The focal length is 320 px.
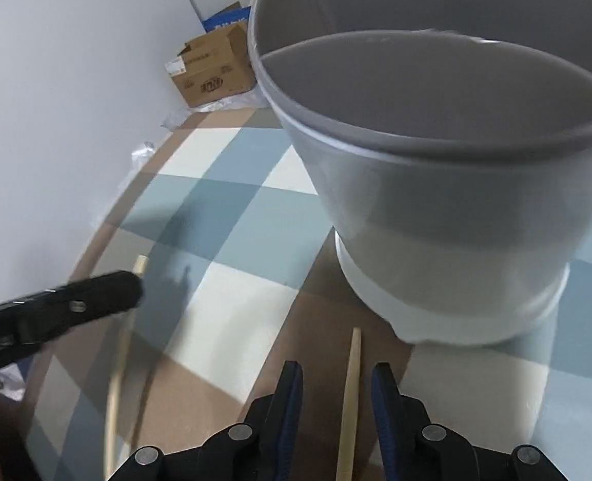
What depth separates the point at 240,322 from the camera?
0.505ft

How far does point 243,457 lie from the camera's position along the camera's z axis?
66 mm

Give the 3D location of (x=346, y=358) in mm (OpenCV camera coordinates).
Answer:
(21, 50, 127)

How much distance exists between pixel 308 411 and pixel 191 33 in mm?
1234

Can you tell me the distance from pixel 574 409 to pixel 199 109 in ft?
3.627

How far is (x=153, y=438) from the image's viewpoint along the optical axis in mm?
132

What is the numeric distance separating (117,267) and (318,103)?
8.37 inches

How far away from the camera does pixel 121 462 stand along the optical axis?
128 mm

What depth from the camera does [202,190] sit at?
0.224 m

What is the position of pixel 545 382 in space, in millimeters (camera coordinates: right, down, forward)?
(102, 55, 90)

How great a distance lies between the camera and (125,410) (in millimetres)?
146

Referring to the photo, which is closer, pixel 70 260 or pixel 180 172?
pixel 180 172

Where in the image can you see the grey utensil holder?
(457, 200)

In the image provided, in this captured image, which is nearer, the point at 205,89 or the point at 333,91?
the point at 333,91

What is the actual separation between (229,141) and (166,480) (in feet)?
0.787

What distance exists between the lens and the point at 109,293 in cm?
12.9

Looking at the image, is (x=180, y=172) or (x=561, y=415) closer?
(x=561, y=415)

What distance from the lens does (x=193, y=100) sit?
0.958m
